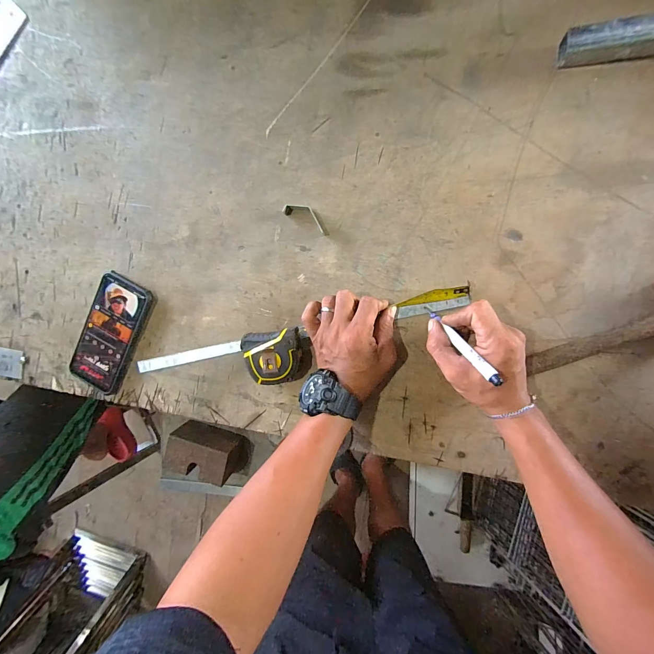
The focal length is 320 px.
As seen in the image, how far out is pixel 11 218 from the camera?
0.47m

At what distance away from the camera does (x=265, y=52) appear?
398 mm

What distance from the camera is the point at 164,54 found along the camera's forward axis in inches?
16.56

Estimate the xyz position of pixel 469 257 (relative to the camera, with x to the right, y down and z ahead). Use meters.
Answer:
(0.173, -0.085, 0.385)

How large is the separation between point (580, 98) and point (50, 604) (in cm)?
217.9

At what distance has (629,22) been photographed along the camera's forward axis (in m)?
0.32

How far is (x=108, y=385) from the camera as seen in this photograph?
47.0 centimetres

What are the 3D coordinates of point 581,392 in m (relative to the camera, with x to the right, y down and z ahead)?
(0.300, 0.077, 0.376)

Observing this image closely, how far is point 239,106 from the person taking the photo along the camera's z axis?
41.2cm

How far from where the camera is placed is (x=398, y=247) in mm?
395

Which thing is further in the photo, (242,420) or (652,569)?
(242,420)

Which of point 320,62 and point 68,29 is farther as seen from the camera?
point 68,29

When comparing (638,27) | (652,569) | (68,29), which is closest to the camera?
(652,569)

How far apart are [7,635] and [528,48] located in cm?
215.8

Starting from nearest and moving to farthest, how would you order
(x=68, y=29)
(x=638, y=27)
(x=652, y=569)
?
(x=652, y=569)
(x=638, y=27)
(x=68, y=29)

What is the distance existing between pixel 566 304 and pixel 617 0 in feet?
1.08

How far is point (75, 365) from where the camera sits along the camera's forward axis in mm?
471

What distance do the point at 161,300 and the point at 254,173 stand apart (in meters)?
0.22

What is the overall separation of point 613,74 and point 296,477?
547mm

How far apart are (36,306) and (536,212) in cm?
70.2

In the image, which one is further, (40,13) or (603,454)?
(40,13)

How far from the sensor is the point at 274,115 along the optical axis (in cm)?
40.5

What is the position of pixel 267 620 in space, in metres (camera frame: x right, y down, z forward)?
(-0.048, 0.239, 0.261)
